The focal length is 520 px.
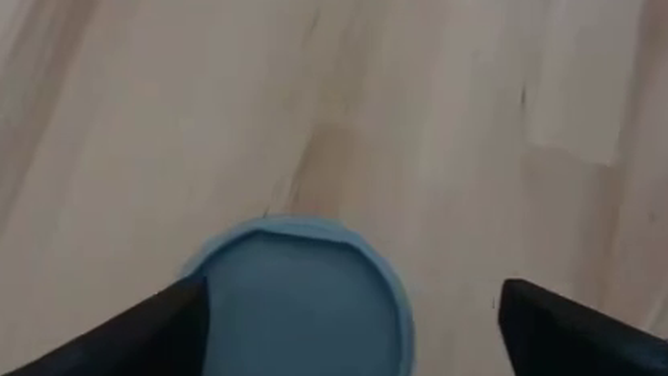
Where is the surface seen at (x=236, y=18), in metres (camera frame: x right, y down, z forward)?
(-0.044, -0.077, 0.240)

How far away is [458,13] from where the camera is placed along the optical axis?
0.820 ft

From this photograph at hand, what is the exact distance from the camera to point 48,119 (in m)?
0.221

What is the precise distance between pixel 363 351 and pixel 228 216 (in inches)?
4.14

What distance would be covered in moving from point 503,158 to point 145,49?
0.167 meters

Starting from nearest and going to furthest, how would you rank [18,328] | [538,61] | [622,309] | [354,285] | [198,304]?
[198,304] < [354,285] < [18,328] < [622,309] < [538,61]

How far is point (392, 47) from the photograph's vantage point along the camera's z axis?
0.797 ft

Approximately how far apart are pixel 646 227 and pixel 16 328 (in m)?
0.271

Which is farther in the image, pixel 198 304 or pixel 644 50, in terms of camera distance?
pixel 644 50

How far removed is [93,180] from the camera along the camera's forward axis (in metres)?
0.217

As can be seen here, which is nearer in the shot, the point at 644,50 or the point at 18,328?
the point at 18,328

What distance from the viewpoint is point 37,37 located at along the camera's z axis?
23.0cm

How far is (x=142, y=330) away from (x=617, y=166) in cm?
22.8

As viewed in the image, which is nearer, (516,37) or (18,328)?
(18,328)

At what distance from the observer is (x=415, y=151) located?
0.761 ft

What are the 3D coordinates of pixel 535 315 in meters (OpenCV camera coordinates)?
(0.036, 0.023, 0.094)

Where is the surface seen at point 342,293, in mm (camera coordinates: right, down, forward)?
(2, 28, 135)

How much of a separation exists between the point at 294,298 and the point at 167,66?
142mm

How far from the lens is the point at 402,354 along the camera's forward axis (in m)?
0.132

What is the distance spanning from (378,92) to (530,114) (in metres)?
0.070

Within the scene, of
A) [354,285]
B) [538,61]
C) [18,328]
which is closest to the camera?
[354,285]

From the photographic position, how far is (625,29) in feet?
0.839

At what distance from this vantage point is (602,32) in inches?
10.01
